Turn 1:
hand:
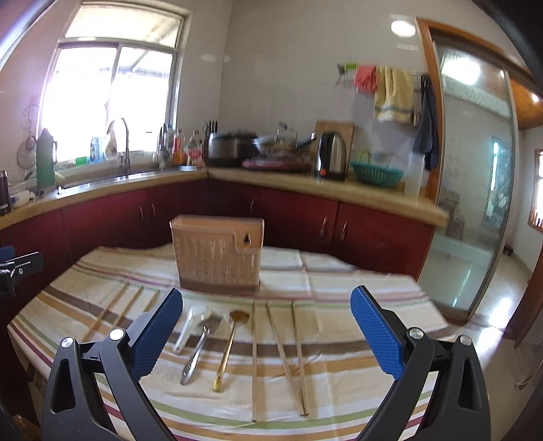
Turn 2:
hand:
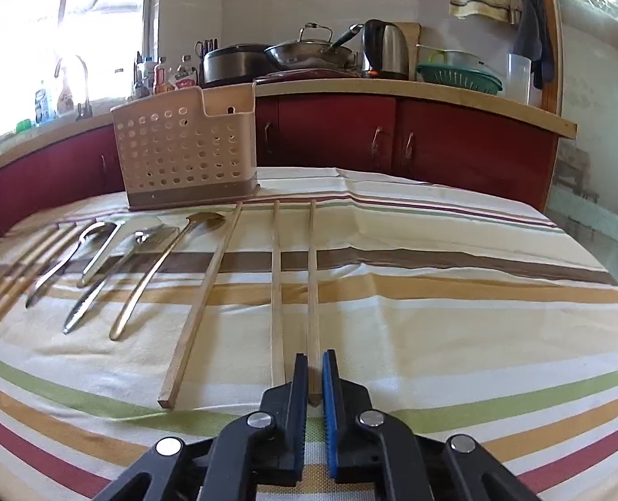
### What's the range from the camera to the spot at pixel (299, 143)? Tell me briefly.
Roughly 79.0 cm.

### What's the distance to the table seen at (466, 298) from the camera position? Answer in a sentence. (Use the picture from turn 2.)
The depth is 17.1 cm.

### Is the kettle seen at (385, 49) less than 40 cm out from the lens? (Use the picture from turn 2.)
no

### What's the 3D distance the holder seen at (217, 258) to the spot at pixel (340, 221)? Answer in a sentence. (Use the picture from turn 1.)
It comes to 51.0 cm.

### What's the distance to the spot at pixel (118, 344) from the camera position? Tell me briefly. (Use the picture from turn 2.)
Somewhere near 13.6 cm.

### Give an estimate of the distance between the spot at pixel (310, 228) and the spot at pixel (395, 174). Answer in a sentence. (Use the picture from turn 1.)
I get 49.9 cm.

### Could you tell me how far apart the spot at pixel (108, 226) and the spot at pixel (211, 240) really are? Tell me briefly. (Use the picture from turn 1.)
roughly 61.7 cm

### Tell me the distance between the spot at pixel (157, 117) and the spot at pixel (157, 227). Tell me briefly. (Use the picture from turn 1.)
Roughly 102.4 cm in a straight line.

